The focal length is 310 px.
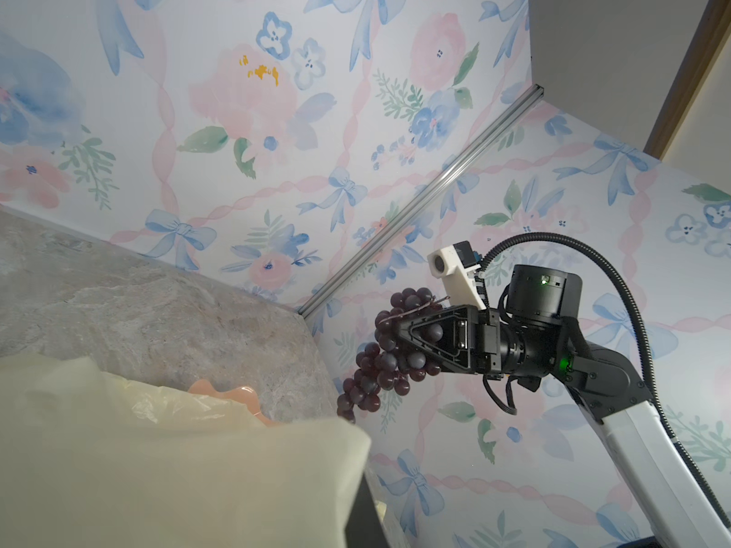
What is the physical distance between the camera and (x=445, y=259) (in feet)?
1.21

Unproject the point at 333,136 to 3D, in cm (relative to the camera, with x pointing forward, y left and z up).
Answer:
(69.5, 7.6, 28.9)

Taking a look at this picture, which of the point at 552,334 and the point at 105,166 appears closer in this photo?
the point at 552,334

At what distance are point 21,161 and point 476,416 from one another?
0.98 m

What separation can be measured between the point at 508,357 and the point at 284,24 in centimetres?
57.7

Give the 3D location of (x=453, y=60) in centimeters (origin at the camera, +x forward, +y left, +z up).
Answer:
(73.1, -19.9, 45.7)

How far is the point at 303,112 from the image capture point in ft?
2.03

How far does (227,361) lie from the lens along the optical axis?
0.60m

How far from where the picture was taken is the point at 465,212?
932 millimetres

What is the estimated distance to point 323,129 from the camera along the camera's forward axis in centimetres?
66.9

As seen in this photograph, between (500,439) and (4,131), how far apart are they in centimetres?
103.3

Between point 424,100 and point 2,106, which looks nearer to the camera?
point 2,106

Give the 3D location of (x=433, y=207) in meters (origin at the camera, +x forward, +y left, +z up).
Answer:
(0.983, -0.209, 0.194)

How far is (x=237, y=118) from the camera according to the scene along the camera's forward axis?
0.56m

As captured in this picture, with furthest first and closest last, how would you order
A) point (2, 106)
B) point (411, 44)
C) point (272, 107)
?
1. point (411, 44)
2. point (272, 107)
3. point (2, 106)

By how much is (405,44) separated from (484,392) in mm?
752

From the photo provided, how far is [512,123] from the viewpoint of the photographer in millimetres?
941

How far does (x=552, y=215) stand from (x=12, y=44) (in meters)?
1.03

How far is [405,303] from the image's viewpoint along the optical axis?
344mm

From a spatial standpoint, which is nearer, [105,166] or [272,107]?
[105,166]

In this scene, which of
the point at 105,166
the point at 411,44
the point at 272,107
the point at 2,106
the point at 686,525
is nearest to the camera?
the point at 686,525

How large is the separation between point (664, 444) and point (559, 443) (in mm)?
403

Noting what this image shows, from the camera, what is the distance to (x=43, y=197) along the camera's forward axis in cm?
46.0
